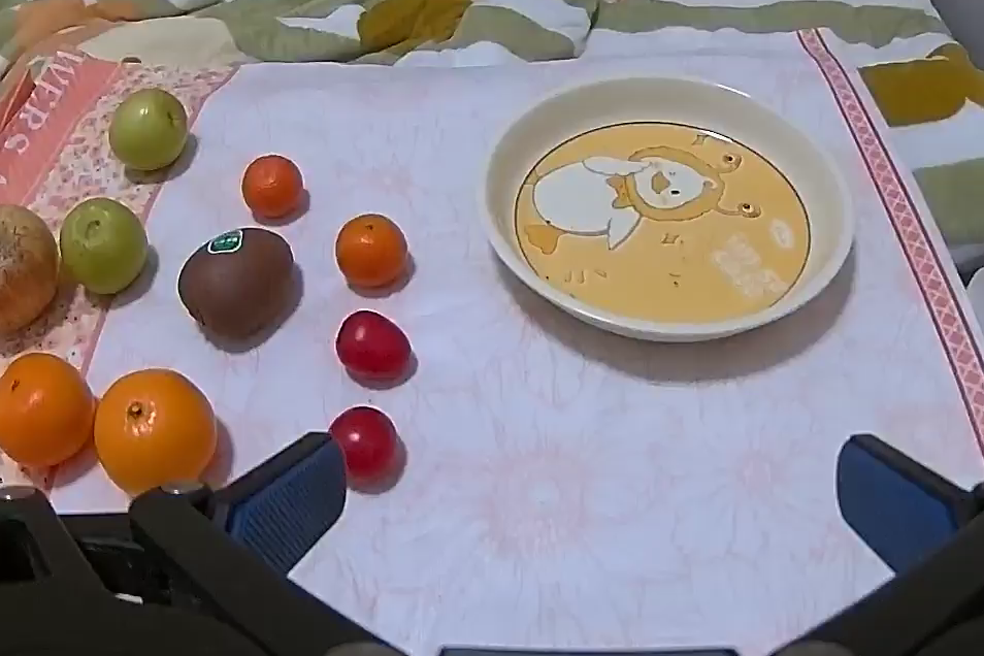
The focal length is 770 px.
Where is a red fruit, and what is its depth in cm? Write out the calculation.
Position in the image: (373, 347)
Opposite edges: (340, 328), (406, 369)
Size in pixels = sqrt((406 - 340)^2 + (369 - 328)^2) = 78 px
Physical size: about 3.7 cm
Distance from the camera = focal length * physical size / size in pixels = 770 * 3.7 / 78 = 36.5 cm
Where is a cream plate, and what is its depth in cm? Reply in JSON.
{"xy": [660, 207], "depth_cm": 43.7}
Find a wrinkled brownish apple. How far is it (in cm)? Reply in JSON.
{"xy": [1, 259], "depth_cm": 33.4}
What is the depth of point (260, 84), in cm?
53.6
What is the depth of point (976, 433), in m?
0.333
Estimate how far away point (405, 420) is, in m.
0.345
